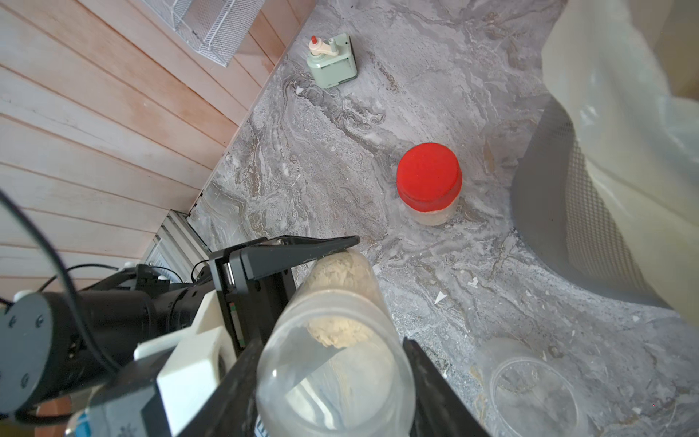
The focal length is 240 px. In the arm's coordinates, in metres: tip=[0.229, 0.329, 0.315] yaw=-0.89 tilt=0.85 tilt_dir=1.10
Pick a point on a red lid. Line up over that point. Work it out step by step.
Red lid: at (428, 178)
Spot straight below the gripper: (337, 354)
Error right in the image ≈ 0.031 m
Error up in the image ≈ 0.134 m
Image right, in the arm's axes = (cos(yaw), sin(yaw)) = (cos(-0.89), sin(-0.89)) = (0.629, -0.777)
Image up, in the arm's axes = (-sin(yaw), cos(yaw)) = (0.777, 0.629)
Move = error right × image right + error up × image up = 0.031 × (0.629, -0.777) + 0.134 × (0.777, 0.629) = (0.124, 0.060) m
Target = tip + move = (0.229, 0.329) + (0.124, 0.060) = (0.353, 0.389) m
Distance to move = √(0.124² + 0.060²) = 0.138 m
Lined up before the move (within 0.02 m)? 0.138 ≥ 0.02, so no
